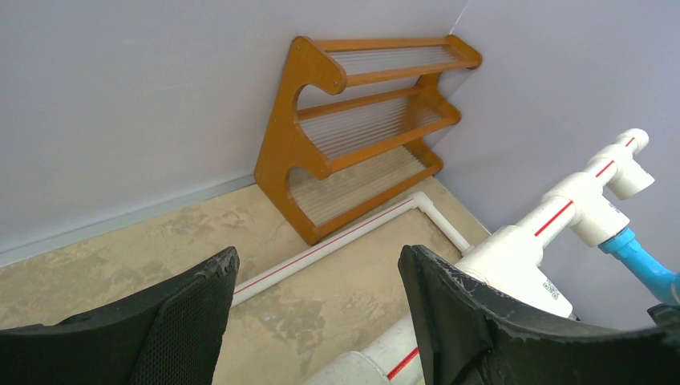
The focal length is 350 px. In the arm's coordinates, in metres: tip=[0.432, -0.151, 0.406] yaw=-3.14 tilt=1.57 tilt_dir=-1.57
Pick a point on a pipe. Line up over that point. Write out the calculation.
Pipe: at (621, 246)
Where the gripper would land: below the picture
Error right in the picture: about 0.260 m
Error up in the picture: about 0.077 m
Picture right, in the arm's axes = (cos(yaw), sin(yaw)) = (cos(-3.14), sin(-3.14)) = (-1.000, -0.002)
Picture up, in the arm's axes = (-sin(yaw), cos(yaw)) = (0.002, -1.000)
Move = error right * picture right + error up * picture up = 0.260 * (-1.000, -0.002) + 0.077 * (0.002, -1.000) = (-0.260, -0.078) m
Goal = tip + move = (0.432, -0.151) + (-0.260, -0.078) = (0.172, -0.229) m
Length of the move = sqrt((-0.260)^2 + (-0.078)^2) = 0.271 m
Lined up to begin with (within 0.02 m)? 0.271 >= 0.02, so no
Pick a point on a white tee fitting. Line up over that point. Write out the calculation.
White tee fitting: at (598, 222)
Where the gripper would land: below the picture
Error right in the picture: about 0.237 m
Error up in the picture: about 0.092 m
Picture right, in the arm's axes = (cos(yaw), sin(yaw)) = (cos(-3.14), sin(-3.14)) = (-1.000, -0.002)
Picture up, in the arm's axes = (-sin(yaw), cos(yaw)) = (0.002, -1.000)
Move = error right * picture right + error up * picture up = 0.237 * (-1.000, -0.002) + 0.092 * (0.002, -1.000) = (-0.237, -0.092) m
Goal = tip + move = (0.432, -0.151) + (-0.237, -0.092) = (0.195, -0.243) m
Length of the move = sqrt((-0.237)^2 + (-0.092)^2) = 0.254 m
Lined up to begin with (within 0.02 m)? 0.254 >= 0.02, so no
